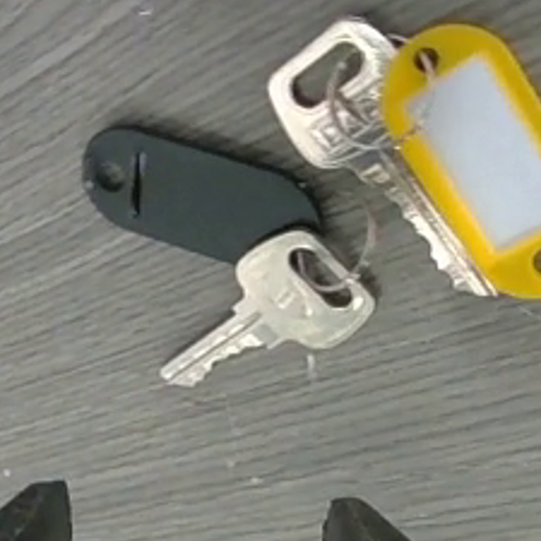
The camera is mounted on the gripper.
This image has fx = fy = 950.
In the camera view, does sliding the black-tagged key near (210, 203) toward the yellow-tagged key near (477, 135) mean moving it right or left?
right
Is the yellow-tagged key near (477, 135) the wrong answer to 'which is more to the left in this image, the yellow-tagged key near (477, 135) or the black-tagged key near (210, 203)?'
yes
